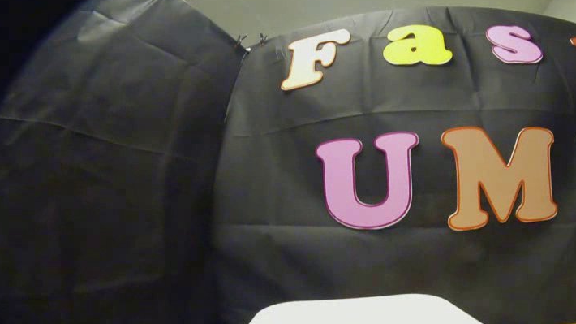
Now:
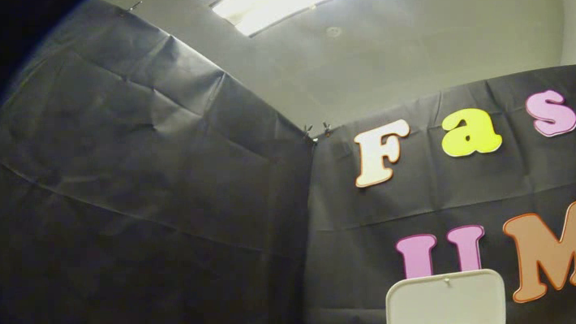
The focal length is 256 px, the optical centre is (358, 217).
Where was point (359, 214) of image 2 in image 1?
[281, 118]
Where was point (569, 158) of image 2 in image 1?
[526, 86]
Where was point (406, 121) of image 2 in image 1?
[348, 31]
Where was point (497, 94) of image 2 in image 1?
[456, 19]
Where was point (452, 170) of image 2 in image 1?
[390, 77]
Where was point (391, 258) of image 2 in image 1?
[309, 164]
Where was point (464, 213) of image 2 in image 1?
[398, 119]
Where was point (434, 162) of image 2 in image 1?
[371, 68]
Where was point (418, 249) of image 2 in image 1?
[340, 155]
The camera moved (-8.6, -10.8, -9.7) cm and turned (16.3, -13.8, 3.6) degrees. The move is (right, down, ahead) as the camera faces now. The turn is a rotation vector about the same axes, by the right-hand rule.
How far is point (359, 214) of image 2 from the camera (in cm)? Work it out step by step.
Same point in image 1: (281, 118)
Lens distortion: too large to triangulate
Estimated depth ≈ 99.0 cm
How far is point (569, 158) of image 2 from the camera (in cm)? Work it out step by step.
Same point in image 1: (526, 86)
Lens distortion: too large to triangulate
Estimated depth ≈ 60.7 cm
